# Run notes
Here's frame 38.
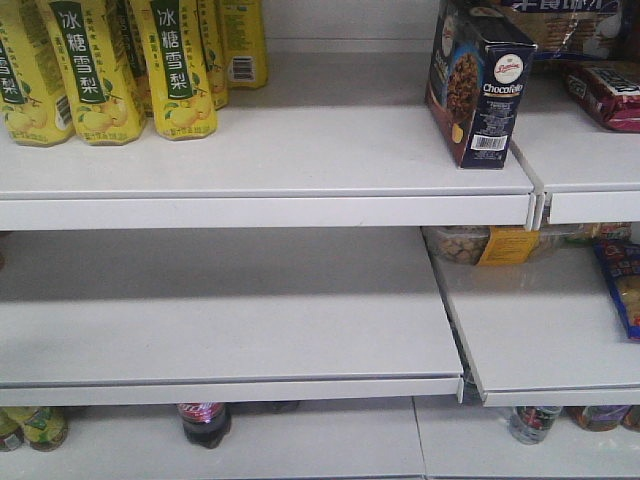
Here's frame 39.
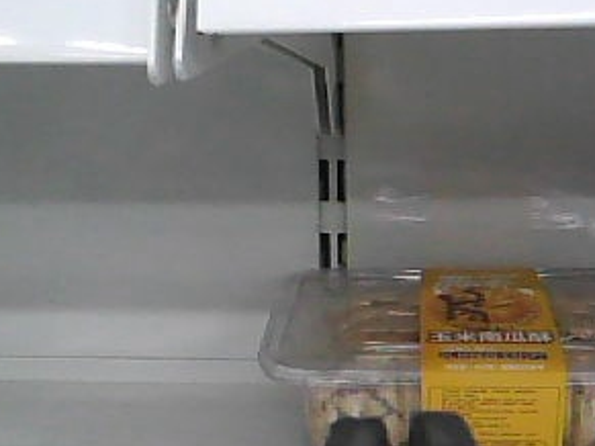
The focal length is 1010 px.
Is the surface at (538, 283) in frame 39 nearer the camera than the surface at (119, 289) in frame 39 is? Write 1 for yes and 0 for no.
1
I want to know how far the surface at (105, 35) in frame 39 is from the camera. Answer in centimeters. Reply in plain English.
The surface at (105, 35) in frame 39 sits 27.3 cm from the camera.
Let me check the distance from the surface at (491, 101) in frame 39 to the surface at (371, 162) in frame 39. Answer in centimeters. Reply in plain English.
The straight-line distance between the surface at (491, 101) in frame 39 and the surface at (371, 162) in frame 39 is 8.6 cm.
